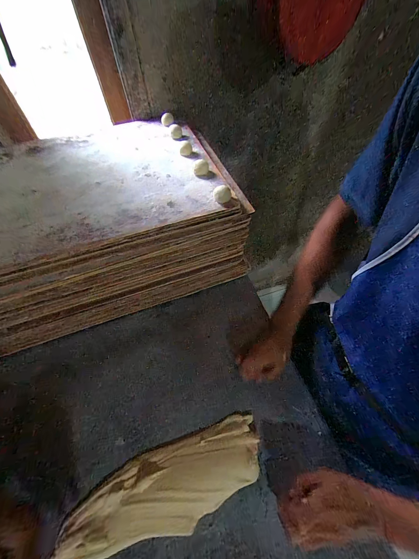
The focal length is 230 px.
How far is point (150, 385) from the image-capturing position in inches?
17.93

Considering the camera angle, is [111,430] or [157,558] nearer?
[157,558]

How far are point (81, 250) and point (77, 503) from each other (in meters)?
0.394

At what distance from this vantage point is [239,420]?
408 millimetres

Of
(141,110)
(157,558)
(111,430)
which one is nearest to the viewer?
(157,558)

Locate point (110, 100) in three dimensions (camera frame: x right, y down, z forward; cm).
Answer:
(-28.8, -52.3, 67.9)

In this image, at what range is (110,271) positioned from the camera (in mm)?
434

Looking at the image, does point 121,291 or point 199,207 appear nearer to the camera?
point 199,207

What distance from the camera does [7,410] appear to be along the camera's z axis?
0.413 meters

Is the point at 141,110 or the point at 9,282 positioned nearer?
the point at 9,282

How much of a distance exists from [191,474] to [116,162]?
616 mm

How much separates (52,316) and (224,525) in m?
0.464

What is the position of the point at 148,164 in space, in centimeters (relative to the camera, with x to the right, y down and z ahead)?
(-13.6, -25.7, 51.7)

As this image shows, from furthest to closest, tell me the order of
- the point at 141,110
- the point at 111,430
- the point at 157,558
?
the point at 141,110
the point at 111,430
the point at 157,558

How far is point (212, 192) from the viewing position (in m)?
0.443

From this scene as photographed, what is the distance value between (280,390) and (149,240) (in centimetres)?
36.2

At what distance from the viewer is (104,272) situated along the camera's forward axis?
43.0 cm

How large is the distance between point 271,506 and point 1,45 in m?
1.094

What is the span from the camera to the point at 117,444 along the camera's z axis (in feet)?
1.322

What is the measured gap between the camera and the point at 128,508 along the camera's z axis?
34.2cm

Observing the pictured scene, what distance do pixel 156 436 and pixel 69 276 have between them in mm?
319

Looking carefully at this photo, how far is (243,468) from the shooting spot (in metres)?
0.366

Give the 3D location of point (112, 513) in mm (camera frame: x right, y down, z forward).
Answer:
(-143, 343, 341)
